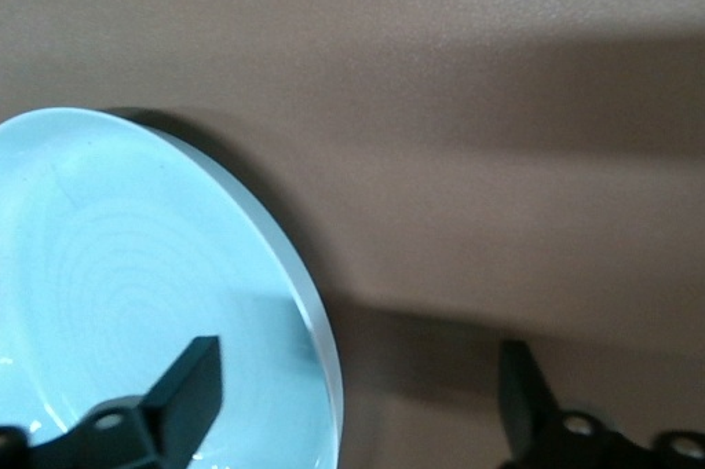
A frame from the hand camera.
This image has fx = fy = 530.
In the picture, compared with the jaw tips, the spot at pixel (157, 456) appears lower.
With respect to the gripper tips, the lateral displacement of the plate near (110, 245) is 3.8 inches left.
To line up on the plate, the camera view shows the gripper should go up.
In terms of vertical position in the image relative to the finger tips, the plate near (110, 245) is further up.
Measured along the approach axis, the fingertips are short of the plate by 1.4 inches.
